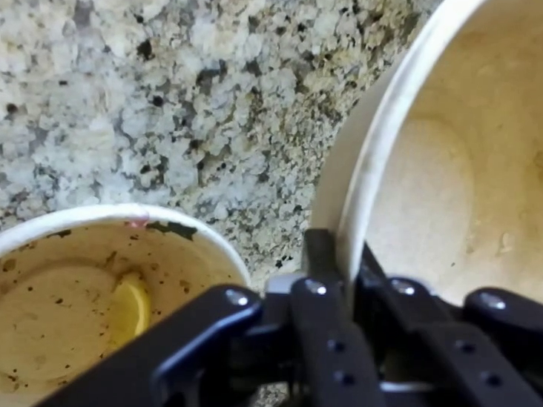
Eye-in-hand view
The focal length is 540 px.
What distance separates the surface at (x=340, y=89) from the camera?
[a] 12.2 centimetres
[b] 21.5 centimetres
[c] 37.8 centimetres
c

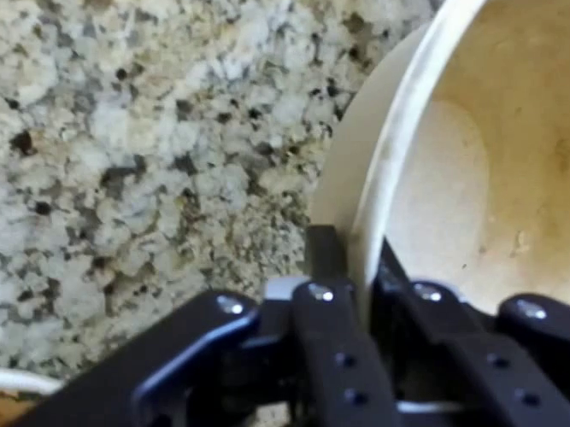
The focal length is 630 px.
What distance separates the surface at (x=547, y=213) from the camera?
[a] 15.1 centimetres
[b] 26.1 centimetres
b

